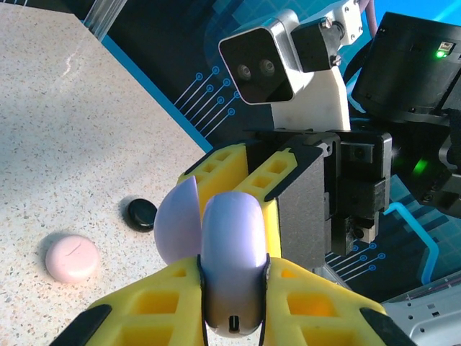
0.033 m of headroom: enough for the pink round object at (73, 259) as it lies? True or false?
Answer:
True
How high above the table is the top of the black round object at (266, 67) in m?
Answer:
0.280
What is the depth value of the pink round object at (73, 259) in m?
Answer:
0.275
